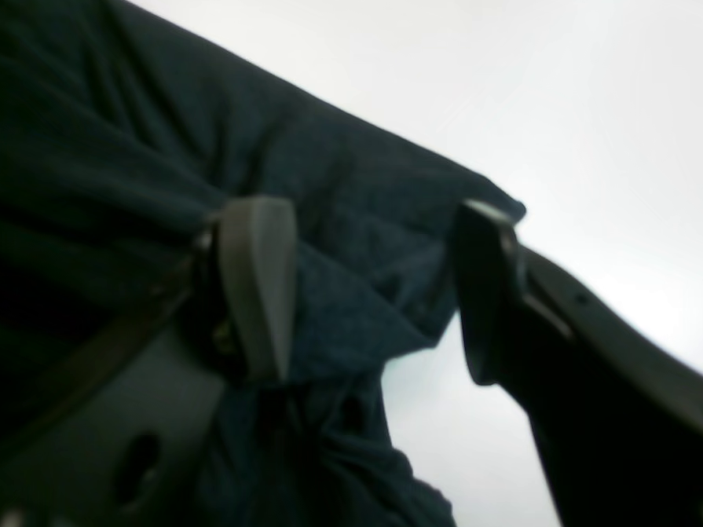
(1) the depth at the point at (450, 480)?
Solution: 17.4 cm
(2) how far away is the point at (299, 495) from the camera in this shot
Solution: 13.9 cm
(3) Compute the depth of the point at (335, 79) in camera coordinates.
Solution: 20.3 cm
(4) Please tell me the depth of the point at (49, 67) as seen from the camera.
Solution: 15.9 cm
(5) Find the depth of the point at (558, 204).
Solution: 21.5 cm
